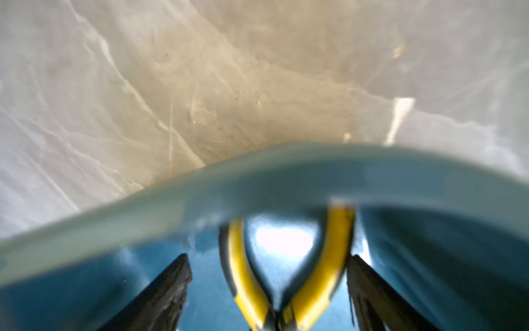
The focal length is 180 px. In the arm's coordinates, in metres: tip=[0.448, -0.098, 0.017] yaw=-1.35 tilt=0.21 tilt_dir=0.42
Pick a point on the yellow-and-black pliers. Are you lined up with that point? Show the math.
Yellow-and-black pliers: at (307, 305)
Going straight down, the gripper lands at: (266, 253)
Gap right in the picture: about 0.019 m
Gap up in the picture: about -0.009 m
Picture right, in the arm's axes = (cos(yaw), sin(yaw)) = (cos(-1.35), sin(-1.35)) = (0.219, -0.976)
Picture up, in the arm's axes = (-sin(yaw), cos(yaw)) = (0.976, 0.219)
Move = gap right * picture right + gap up * picture up = 0.019 * (0.219, -0.976) + (-0.009) * (0.976, 0.219) = (-0.005, -0.021) m
Target = tip + move = (0.448, -0.098) + (-0.005, -0.021) = (0.443, -0.119) m
Length of the move = sqrt((-0.005)^2 + (-0.021)^2) = 0.022 m
Lined up (within 0.02 m)? 0.022 >= 0.02, so no
